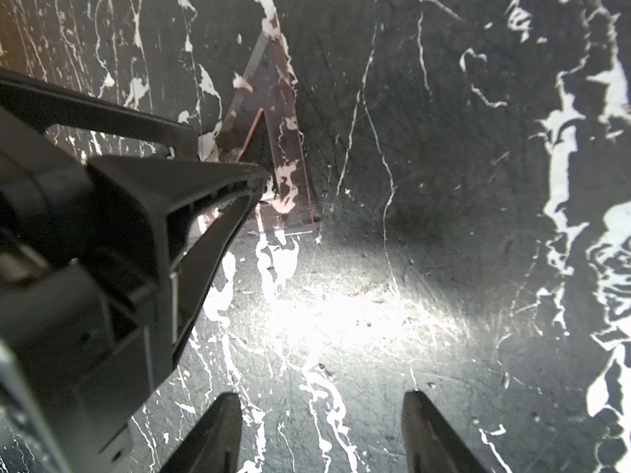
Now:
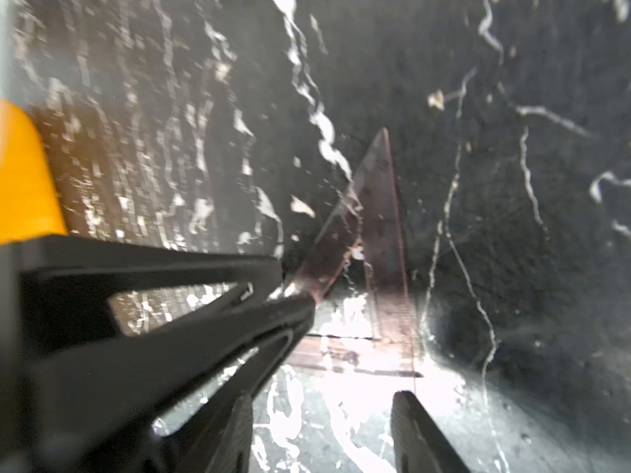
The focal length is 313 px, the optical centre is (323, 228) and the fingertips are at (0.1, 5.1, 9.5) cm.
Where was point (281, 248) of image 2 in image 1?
[221, 125]
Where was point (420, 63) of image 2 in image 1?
out of view
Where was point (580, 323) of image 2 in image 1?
[448, 165]
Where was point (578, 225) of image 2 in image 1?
[451, 89]
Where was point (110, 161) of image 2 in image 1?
[22, 37]
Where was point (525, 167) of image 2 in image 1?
[419, 44]
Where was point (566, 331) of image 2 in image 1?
[439, 172]
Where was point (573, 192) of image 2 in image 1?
[449, 64]
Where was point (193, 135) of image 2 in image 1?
[129, 9]
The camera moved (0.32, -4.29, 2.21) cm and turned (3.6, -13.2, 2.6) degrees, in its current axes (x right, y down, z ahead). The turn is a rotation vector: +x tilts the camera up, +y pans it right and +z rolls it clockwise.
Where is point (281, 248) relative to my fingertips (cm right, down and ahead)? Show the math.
In image 1: (221, 125)
Lens distortion: small, but non-square pixels can throw off triangulation
Depth by eye ≈ 13.6 cm
Right of the camera = (x − centre x) × depth / focal length = (281 − 323) × 13.6 / 313 = -1.8 cm
Down from the camera = (y − centre y) × depth / focal length = (248 − 228) × 13.6 / 313 = 0.9 cm
From the fingertips = (right, down, depth) − fingertips = (-1.8, 0.9, 13.6) − (0.1, 5.1, 9.5) = (-1.9, -4.2, 4.1) cm
Between the fingers? no
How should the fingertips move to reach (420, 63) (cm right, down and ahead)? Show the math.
In image 1: out of view, so can't triangulate
Depth by eye ≈ 9.5 cm
Right of the camera ≈ 3.0 cm
Down from the camera ≈ -4.7 cm
From the fingertips = (right, down, depth) − fingertips = (3.0, -4.7, 9.5) − (0.1, 5.1, 9.5) = (2.9, -9.8, 0.0) cm
Between the fingers? no
